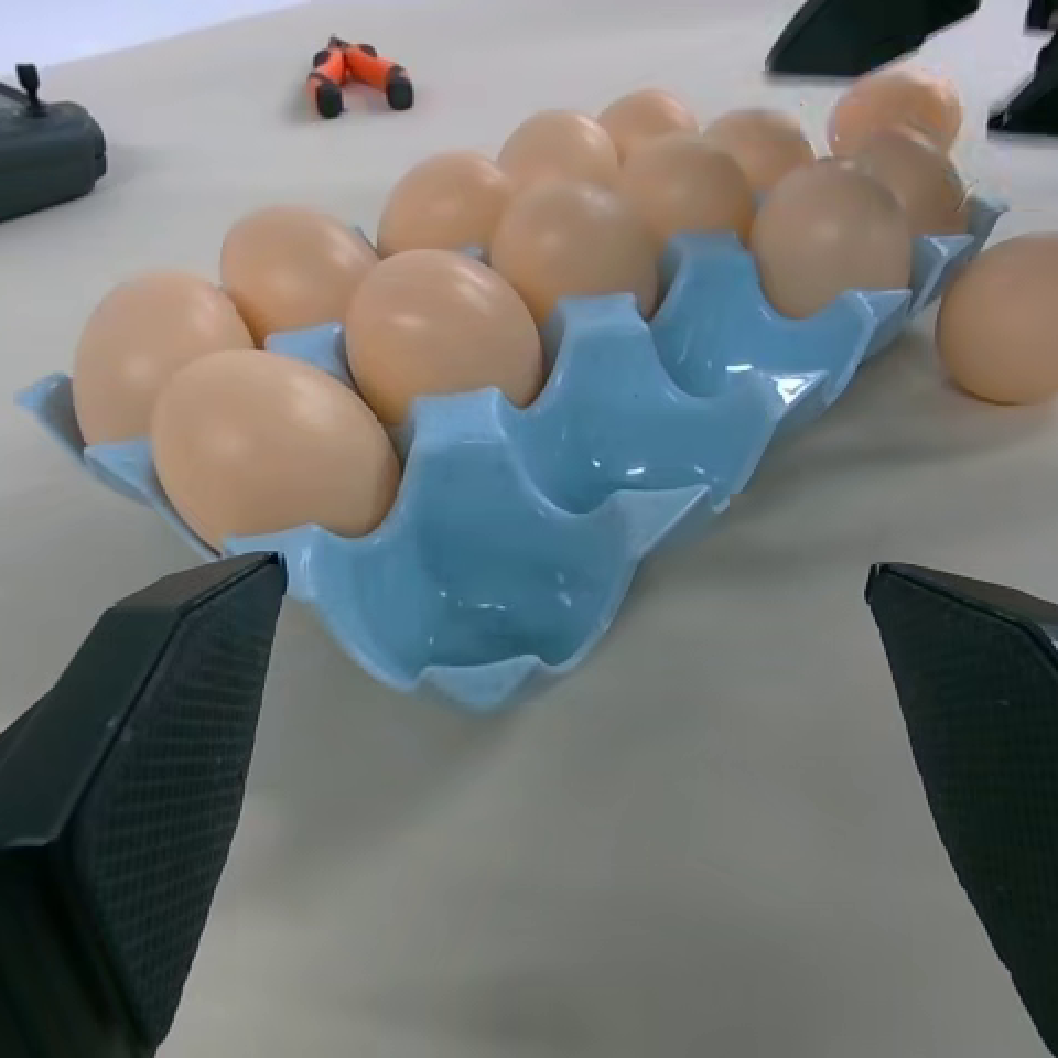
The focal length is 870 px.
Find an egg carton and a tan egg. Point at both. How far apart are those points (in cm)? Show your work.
Egg carton: at (501, 563), depth ≈ 14.5 cm
Tan egg: at (162, 320), depth ≈ 16.3 cm
Offset across the image ≈ 7.9 cm
Depth offset = 16.3 - 14.5 = 1.8 cm
Total distance = sqrt(offset across the image^2 + depth offset^2) = sqrt(7.9^2 + 1.8^2) = 8.1 cm
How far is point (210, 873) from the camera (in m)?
0.079
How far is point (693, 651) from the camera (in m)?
0.154
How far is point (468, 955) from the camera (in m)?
0.109
